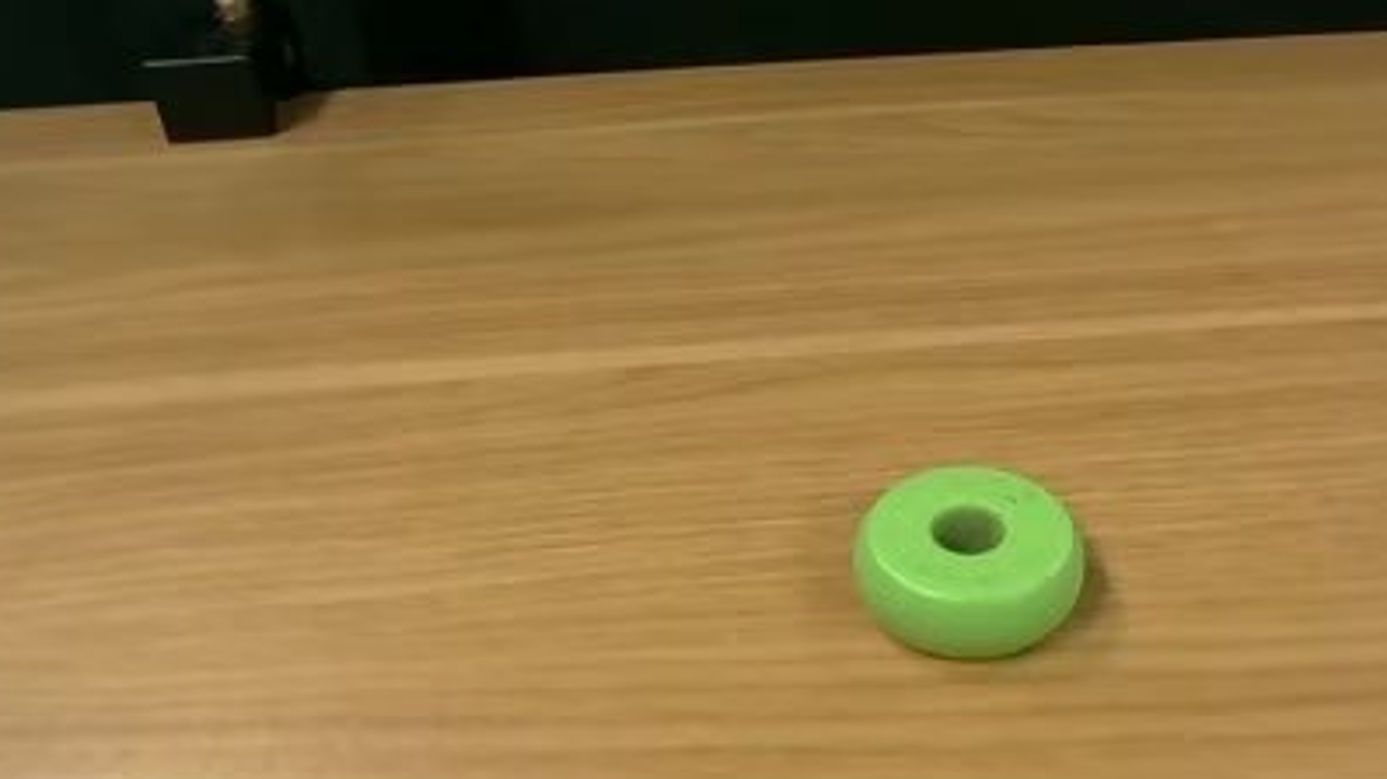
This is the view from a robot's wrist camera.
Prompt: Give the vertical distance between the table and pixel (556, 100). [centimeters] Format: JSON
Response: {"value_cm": 0.0}

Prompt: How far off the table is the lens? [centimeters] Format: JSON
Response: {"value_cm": 22.6}

